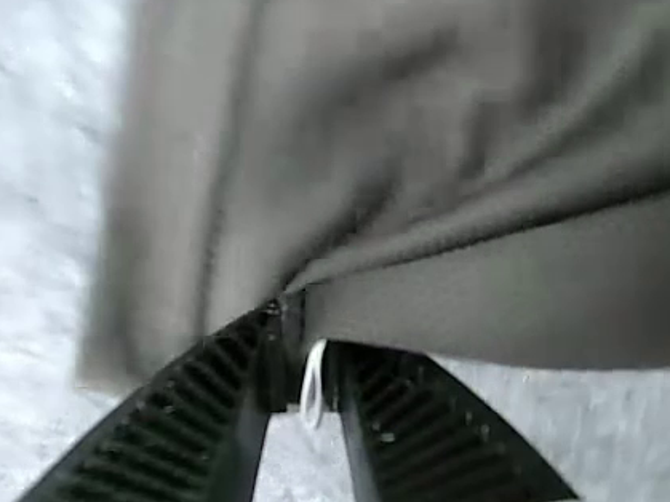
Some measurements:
From the viewpoint of this photo, the shirt at [518, 146] is 4.2 inches away.
The range from the camera to pixel [515, 413] is 5.4 inches.
Of pixel [64, 432] and pixel [408, 498], nearest the camera position is pixel [408, 498].
A string stretched from the shirt at [518, 146] to pixel [64, 432] would measure 4.1 inches.
The range from the camera to pixel [558, 144] is 4.2 inches.
